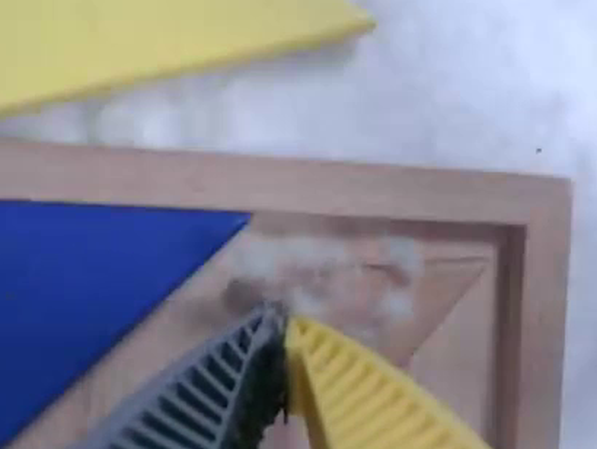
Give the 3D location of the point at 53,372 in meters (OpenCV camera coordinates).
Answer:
(-0.041, 0.024, 0.112)

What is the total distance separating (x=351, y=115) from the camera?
0.383 feet

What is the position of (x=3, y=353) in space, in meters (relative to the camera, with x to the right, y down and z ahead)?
(-0.048, 0.021, 0.110)

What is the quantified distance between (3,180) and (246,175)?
0.04 meters

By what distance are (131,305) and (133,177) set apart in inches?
0.85

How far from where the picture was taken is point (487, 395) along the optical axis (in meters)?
0.12

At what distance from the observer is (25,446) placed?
4.50 inches

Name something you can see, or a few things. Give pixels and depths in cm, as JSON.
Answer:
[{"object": "blue triangle", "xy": [60, 302], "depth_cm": 11.0}, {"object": "yellow triangle", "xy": [95, 3], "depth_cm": 10.4}, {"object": "square wooden tray", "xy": [236, 182], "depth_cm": 11.2}]

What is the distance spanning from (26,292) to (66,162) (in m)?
0.02

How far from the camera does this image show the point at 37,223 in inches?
4.24

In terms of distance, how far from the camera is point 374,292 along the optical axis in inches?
4.66

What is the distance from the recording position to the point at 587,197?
127 mm

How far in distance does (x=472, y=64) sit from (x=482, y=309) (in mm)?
45

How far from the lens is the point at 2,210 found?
0.349 ft

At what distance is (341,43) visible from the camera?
114mm
